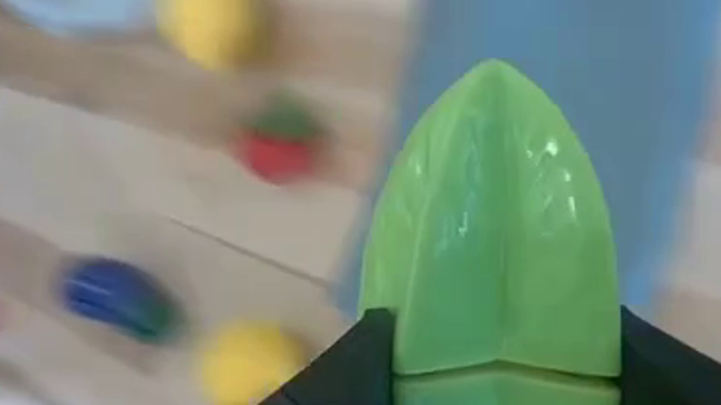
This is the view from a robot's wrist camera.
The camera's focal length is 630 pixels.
Q1. Camera-to-green vegetable at (x=492, y=307) range?
a: 9 cm b: 5 cm
A1. a

Q2. Measured from the camera, is pixel (x=482, y=278) farther than pixel (x=340, y=153)?
a: Yes b: No
A2. b

Q3. Depth to pixel (x=349, y=402), please.
a: 12 cm b: 7 cm
A3. b

